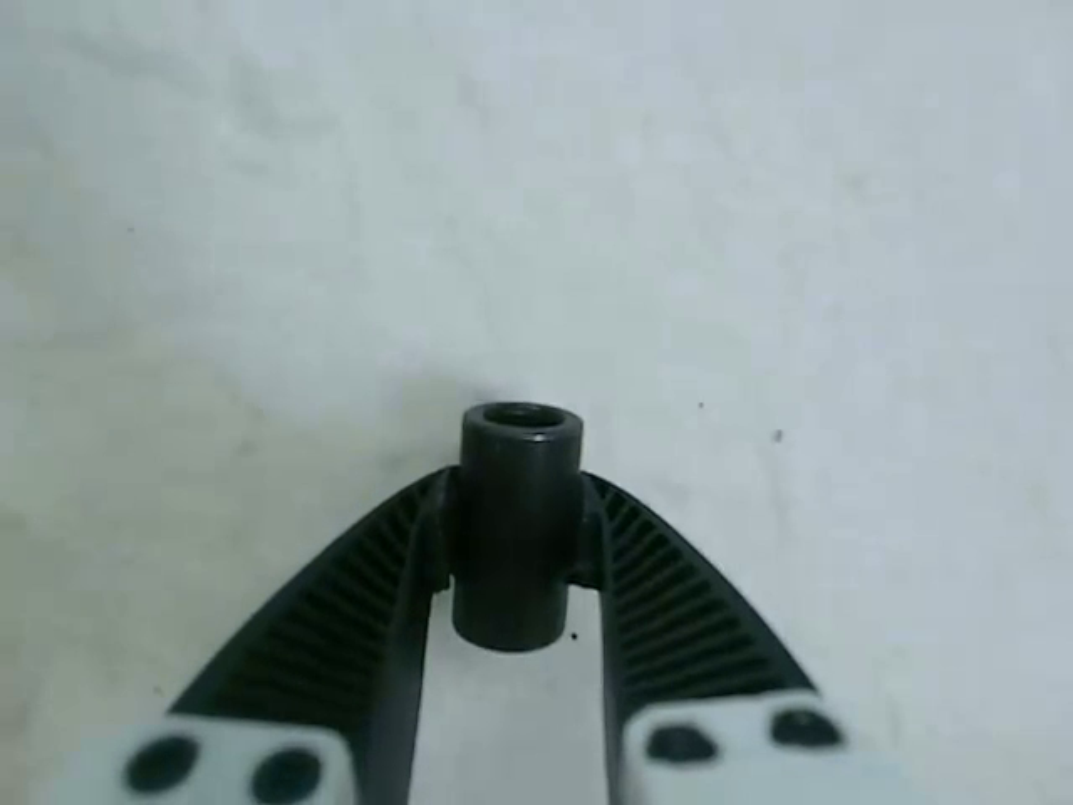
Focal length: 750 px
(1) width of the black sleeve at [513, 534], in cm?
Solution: 2.2 centimeters
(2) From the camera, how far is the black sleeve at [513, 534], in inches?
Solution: 4.7 inches
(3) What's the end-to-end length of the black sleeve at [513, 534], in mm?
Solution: 41 millimeters
